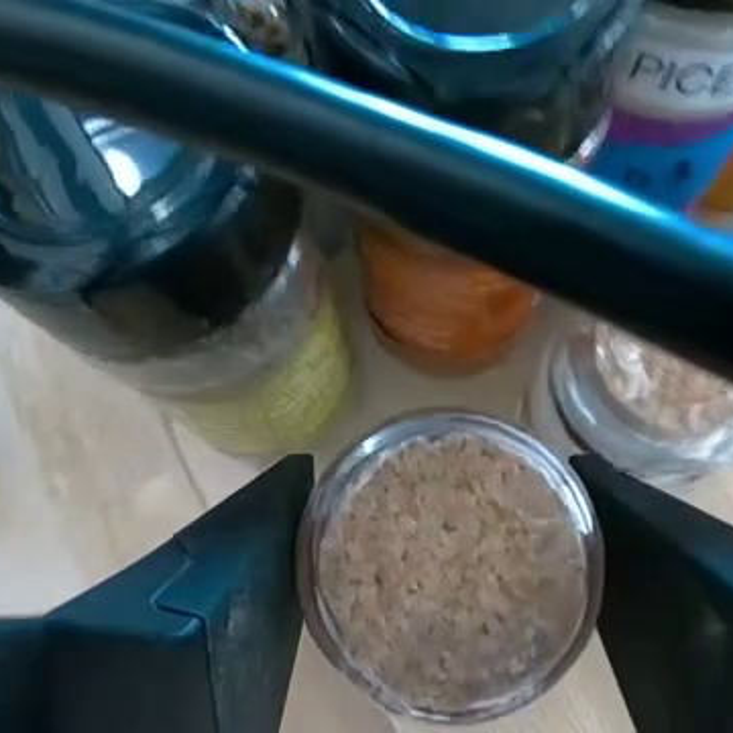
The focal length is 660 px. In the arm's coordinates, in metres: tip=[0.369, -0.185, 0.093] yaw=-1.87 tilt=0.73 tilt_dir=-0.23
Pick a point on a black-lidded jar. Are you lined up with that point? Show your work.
Black-lidded jar: at (125, 224)
Where the gripper would land, going straight down: (442, 483)
Offset right in the image ≈ -0.037 m
Offset up in the image ≈ 0.020 m
Image right, in the arm's axes = (cos(yaw), sin(yaw)) = (cos(-1.87), sin(-1.87)) = (-0.295, -0.956)
Image up, in the arm's axes = (-sin(yaw), cos(yaw)) = (0.956, -0.295)
Move = offset right · image right + offset up · image up = -0.037 · (-0.295, -0.956) + 0.020 · (0.956, -0.295) = (0.030, 0.029) m
New position = tip + move = (0.369, -0.185) + (0.030, 0.029) = (0.399, -0.156) m
Length of the move = √(0.030² + 0.029²) = 0.042 m
Lined up (within 0.02 m)? 0.042 ≥ 0.02, so no
